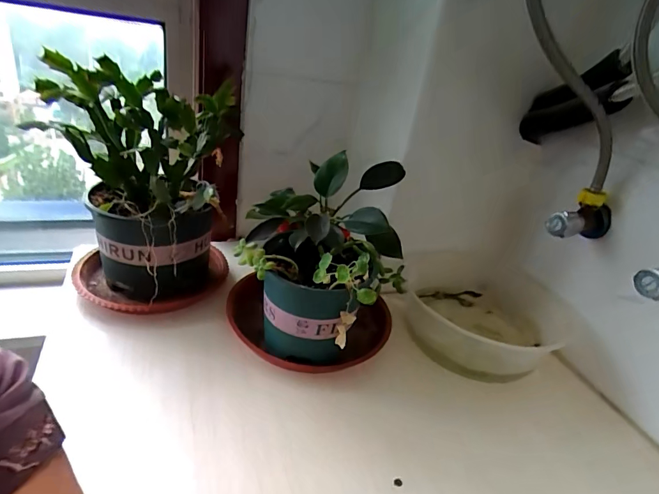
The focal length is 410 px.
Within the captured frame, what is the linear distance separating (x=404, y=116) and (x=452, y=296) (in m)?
0.328

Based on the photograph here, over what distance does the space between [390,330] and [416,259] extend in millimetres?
153

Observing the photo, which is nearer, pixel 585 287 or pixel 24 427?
pixel 24 427

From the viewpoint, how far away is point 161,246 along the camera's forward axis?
0.541 m

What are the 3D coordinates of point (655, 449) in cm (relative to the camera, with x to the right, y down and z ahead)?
(39.4, 24.5, 50.1)

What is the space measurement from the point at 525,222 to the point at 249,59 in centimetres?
50.0

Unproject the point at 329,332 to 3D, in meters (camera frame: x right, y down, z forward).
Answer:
(0.000, 0.098, 0.473)

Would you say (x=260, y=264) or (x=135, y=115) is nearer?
(x=260, y=264)

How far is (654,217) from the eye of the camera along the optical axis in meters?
0.494

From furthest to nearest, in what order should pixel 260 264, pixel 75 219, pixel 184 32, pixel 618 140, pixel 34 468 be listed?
pixel 75 219 → pixel 184 32 → pixel 618 140 → pixel 260 264 → pixel 34 468

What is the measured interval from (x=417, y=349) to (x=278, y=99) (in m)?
0.498

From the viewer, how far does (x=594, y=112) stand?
1.612 feet

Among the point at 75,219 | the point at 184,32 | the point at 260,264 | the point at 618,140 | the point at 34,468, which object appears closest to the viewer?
the point at 34,468

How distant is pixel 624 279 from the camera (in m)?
0.520

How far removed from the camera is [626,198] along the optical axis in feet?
1.713

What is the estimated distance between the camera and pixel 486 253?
0.685m

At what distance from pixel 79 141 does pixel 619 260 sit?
0.699 meters

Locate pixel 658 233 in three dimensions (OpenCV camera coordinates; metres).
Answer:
(0.389, -0.015, 0.489)

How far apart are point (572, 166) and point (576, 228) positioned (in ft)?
0.337

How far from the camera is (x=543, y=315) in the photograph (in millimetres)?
602

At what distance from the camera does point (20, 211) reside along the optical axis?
1.112m

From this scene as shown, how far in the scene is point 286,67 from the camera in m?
0.639
